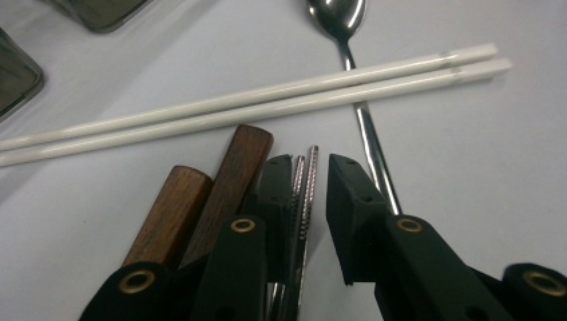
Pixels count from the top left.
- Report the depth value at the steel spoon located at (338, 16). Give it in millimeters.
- 153 mm
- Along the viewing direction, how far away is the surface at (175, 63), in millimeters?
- 145 mm
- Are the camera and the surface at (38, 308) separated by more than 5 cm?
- yes
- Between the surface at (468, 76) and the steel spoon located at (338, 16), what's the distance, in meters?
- 0.073 m
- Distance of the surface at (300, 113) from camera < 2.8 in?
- no
